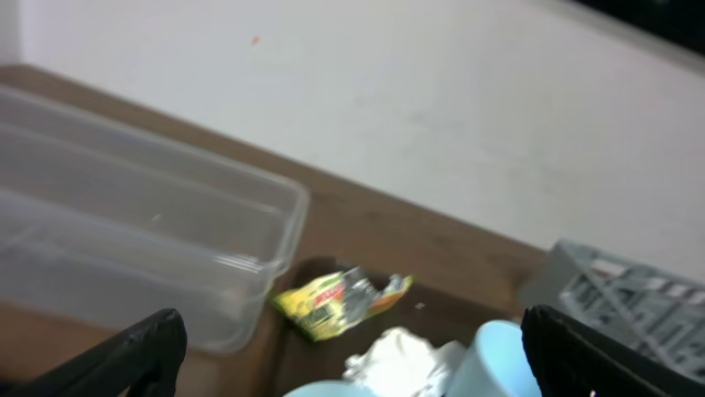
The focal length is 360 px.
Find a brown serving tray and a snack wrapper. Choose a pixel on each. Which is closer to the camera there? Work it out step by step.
Brown serving tray: at (442, 318), depth ≈ 39.2 cm
Snack wrapper: at (326, 307), depth ≈ 32.0 cm
Compare the depths: 32.0 < 39.2
Answer: snack wrapper
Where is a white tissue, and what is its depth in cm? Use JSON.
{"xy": [402, 368], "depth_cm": 29.1}
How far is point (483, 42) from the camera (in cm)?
52.7
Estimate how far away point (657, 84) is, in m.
0.538
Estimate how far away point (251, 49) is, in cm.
55.7
